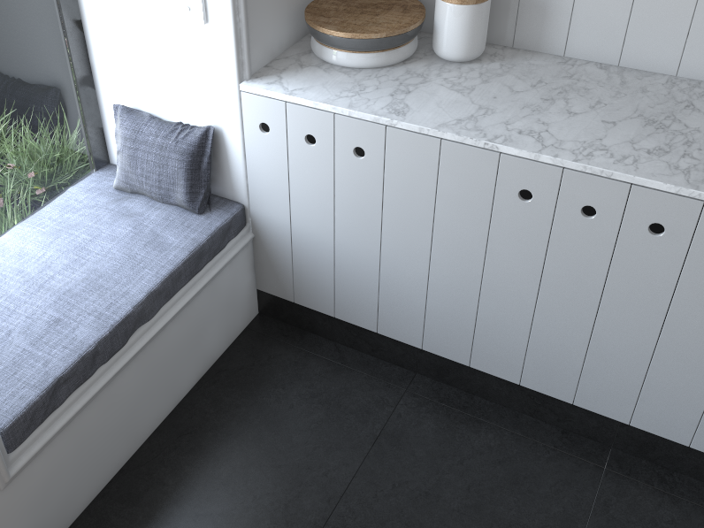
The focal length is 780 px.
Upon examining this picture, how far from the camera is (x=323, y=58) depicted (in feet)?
7.53

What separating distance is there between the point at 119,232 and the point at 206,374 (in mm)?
551

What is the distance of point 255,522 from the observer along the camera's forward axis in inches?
83.4

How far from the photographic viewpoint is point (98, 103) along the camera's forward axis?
2.52 m

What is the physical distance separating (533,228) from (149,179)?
3.85 feet

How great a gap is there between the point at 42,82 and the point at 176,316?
2.71 ft

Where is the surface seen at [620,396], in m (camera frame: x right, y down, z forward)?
(0.72, 0.36, 2.21)

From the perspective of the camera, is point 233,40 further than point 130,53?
No

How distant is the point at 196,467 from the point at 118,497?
0.23 meters

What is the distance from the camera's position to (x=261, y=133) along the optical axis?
2260 millimetres

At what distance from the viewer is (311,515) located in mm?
2141

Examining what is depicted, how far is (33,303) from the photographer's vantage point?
206 cm

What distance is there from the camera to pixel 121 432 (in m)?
2.18

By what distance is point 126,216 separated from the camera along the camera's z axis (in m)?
2.38

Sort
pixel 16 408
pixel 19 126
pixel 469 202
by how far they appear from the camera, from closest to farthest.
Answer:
pixel 16 408 < pixel 469 202 < pixel 19 126

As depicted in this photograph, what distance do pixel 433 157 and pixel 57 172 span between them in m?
1.24

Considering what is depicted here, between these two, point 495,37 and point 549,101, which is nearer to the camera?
point 549,101

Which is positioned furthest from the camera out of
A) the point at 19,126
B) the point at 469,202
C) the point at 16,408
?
the point at 19,126

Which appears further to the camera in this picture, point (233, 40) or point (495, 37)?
point (495, 37)

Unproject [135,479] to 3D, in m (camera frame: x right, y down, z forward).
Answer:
(-0.61, 0.61, 2.21)

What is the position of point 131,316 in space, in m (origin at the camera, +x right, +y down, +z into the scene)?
(-0.60, 0.14, 2.08)

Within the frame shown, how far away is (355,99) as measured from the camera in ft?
6.94

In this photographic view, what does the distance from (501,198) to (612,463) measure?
2.81ft
